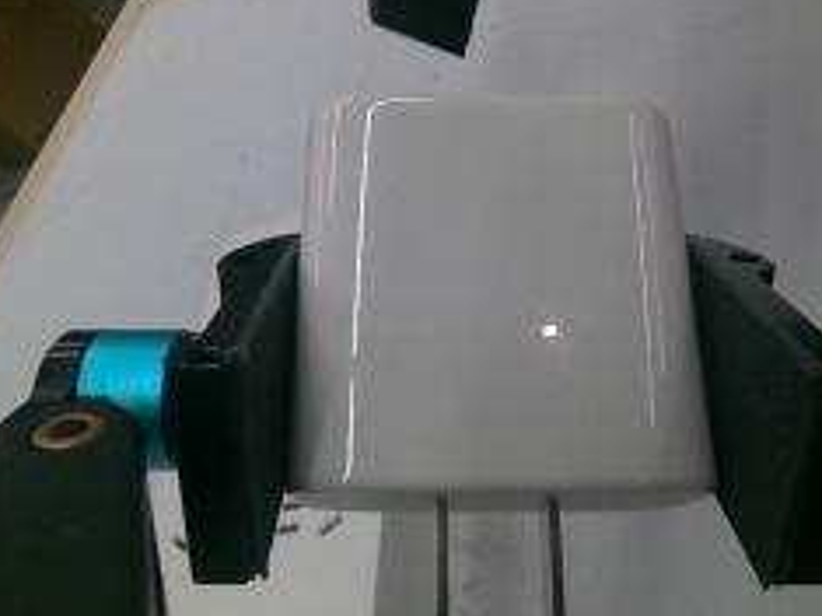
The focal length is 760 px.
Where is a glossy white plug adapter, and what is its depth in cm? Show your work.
Position in the image: (498, 383)
Endpoints: (302, 302), (690, 302)
Size in the image = 690 - 302 = 388 px
Physical size ≈ 4.4 cm
Distance = focal length · physical size / size in the image = 760 · 4.4 / 388 = 8.6 cm
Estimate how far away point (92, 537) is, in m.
0.057
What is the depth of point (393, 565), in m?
0.191
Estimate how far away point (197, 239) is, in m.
0.367
